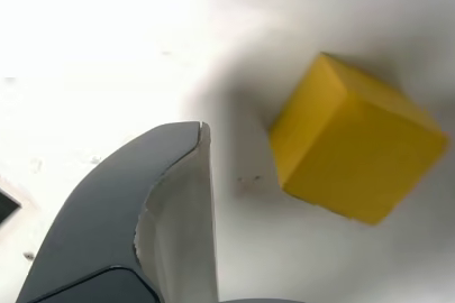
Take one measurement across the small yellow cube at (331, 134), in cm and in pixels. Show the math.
Physical size: about 5.5 cm
Edge pixels: (284, 105), (414, 186)
Apparent size = sqrt((414 - 284)^2 + (186 - 105)^2) = 153 px
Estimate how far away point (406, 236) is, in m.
0.212
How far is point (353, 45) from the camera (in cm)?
16.2
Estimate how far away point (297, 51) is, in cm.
16.3
